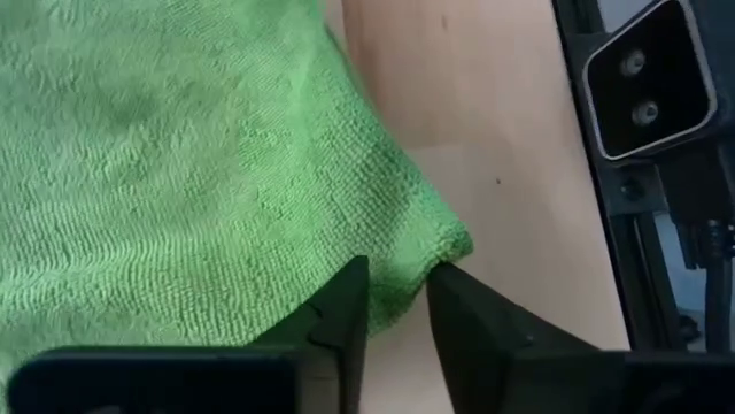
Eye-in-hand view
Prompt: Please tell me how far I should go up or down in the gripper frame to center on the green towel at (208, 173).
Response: up: 2.1 centimetres

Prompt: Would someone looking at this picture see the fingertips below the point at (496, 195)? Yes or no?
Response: yes

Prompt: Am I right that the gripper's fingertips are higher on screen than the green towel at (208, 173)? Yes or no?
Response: no

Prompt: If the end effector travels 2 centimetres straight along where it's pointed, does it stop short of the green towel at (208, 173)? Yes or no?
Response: yes

